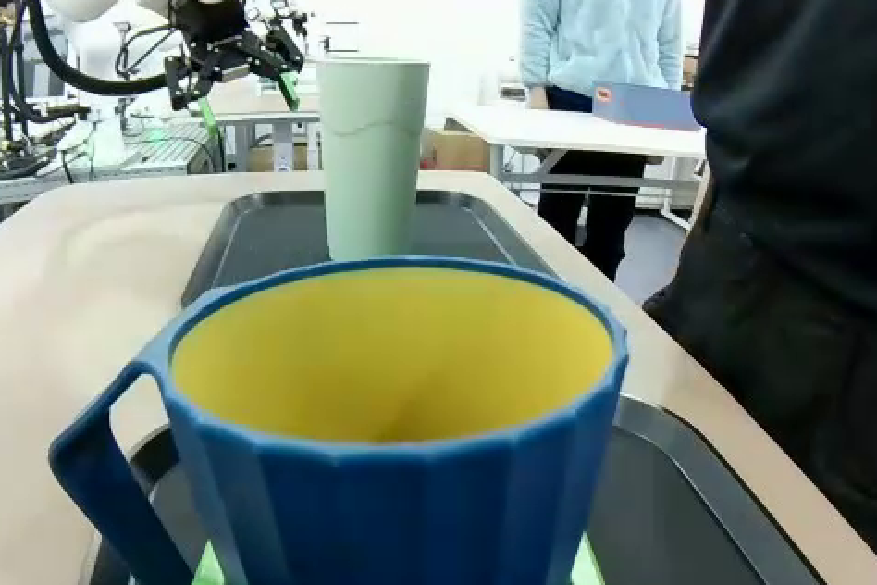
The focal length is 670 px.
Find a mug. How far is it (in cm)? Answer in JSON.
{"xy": [391, 423], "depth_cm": 13.7}
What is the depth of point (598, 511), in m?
0.27
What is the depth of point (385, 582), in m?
0.08
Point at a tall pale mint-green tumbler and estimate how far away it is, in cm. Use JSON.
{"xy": [370, 95], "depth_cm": 44.9}
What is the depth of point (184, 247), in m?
0.57
